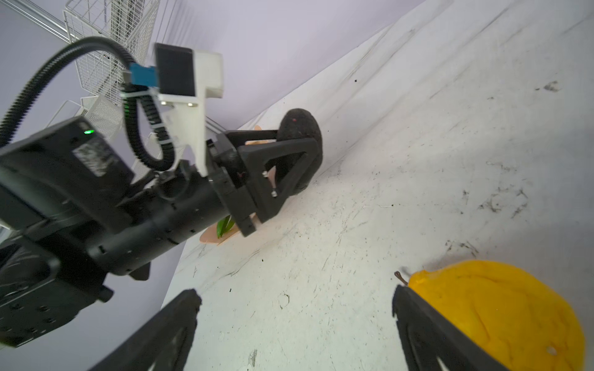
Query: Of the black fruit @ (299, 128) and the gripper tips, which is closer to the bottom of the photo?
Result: the gripper tips
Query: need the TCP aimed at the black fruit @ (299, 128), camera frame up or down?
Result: up
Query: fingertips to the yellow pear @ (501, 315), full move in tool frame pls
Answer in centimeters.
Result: 10.8cm to the right; 1.8cm down; 0.6cm forward
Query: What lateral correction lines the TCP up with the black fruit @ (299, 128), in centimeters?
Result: 0.4cm to the right
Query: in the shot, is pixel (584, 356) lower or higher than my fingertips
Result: lower
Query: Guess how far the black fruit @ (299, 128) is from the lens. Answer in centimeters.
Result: around 21.6cm
